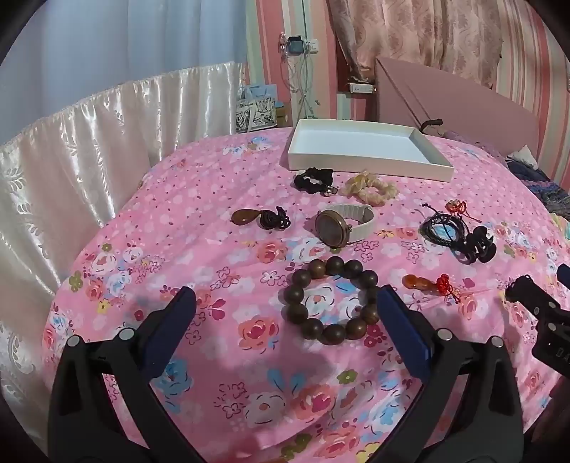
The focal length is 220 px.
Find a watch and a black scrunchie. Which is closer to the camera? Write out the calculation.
Watch: pixel (333, 230), depth ≈ 24.1 cm
Black scrunchie: pixel (323, 176), depth ≈ 34.9 cm
Depths: 24.1 < 34.9
Closer: watch
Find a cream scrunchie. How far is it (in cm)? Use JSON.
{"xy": [355, 185], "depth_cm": 31.4}
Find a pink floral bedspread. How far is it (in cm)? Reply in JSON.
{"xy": [252, 391], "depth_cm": 13.9}
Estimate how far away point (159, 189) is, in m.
0.378
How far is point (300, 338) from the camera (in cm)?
17.2
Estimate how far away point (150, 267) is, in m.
0.239
